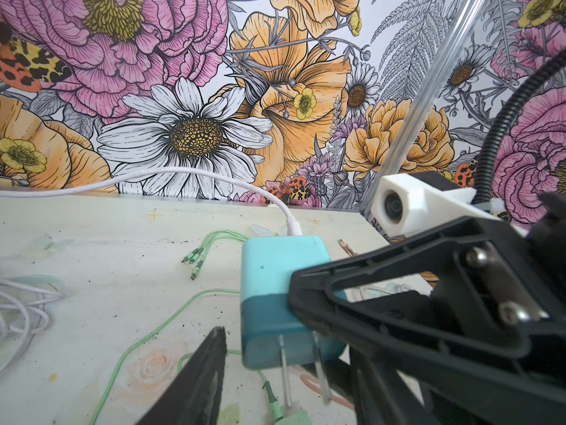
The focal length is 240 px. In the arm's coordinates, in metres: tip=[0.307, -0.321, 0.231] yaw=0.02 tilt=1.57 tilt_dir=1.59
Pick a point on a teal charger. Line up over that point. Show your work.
Teal charger: at (274, 257)
Where the gripper would land: (286, 342)
Gap right in the image ≈ -0.013 m
Gap up in the image ≈ 0.019 m
Image right, in the arm's axes = (cos(yaw), sin(yaw)) = (cos(0.02), sin(0.02)) = (1.000, 0.020)
Image up, in the arm's axes = (-sin(yaw), cos(yaw)) = (-0.020, 1.000)
Move = gap right * image right + gap up * image up = -0.013 * (1.000, 0.020) + 0.019 * (-0.020, 1.000) = (-0.013, 0.019) m
Goal = tip + move = (0.307, -0.321) + (-0.013, 0.019) = (0.294, -0.302) m
Length of the move = sqrt((-0.013)^2 + 0.019^2) = 0.023 m
Lined up already (within 0.02 m)? 0.023 >= 0.02, so no
